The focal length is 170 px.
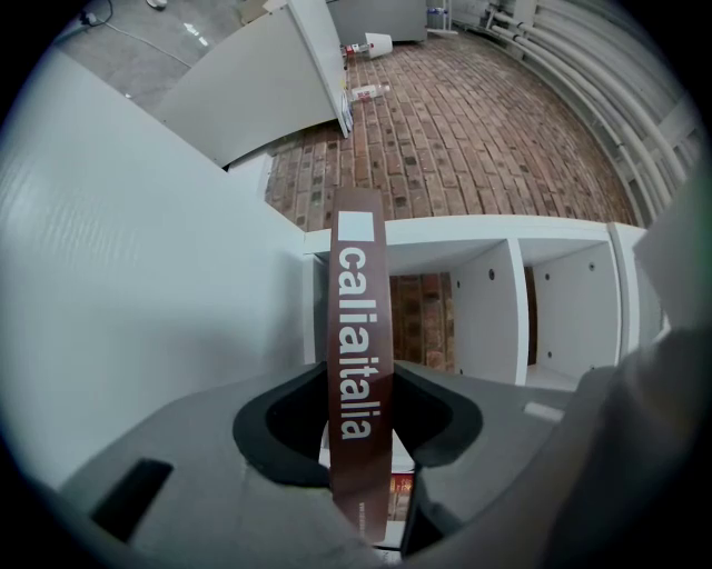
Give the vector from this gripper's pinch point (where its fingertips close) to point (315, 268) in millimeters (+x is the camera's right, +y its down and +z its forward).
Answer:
(-58, -68, 92)

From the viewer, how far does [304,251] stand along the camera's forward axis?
7.93 inches

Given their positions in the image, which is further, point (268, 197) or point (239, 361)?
point (268, 197)

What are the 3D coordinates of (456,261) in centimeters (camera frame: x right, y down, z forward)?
(17.0, -3.2, 25.9)

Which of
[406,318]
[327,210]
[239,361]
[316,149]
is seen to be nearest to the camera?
[239,361]

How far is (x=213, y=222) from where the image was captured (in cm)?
8.5

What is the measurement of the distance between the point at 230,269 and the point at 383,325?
0.350 ft

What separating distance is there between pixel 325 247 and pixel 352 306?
0.119 metres

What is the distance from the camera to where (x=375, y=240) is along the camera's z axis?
10.6cm

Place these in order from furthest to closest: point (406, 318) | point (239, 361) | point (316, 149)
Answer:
point (316, 149) → point (406, 318) → point (239, 361)

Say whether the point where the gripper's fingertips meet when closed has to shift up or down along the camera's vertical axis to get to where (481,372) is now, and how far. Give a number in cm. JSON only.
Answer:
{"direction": "down", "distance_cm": 9.3}

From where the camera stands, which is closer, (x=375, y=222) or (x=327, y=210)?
(x=375, y=222)

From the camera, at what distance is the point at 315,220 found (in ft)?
1.835

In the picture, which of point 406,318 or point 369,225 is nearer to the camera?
point 369,225

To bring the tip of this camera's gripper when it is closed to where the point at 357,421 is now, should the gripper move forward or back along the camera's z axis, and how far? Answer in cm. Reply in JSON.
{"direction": "back", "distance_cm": 3.0}

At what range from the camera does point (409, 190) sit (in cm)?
50.0

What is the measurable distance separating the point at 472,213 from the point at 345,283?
55.1 centimetres

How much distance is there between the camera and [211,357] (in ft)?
0.254

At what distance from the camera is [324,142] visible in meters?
0.608

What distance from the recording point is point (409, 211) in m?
0.492

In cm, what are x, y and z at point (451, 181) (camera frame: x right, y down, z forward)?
(31.9, -33.3, 47.3)

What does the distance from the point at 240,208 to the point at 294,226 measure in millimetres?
78

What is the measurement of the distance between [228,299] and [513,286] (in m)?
0.263

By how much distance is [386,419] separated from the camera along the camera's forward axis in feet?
0.266

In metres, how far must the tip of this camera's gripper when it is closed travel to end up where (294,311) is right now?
0.099

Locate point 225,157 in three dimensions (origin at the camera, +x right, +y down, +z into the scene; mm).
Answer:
(-617, -584, 565)

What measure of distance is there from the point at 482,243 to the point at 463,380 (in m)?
0.169
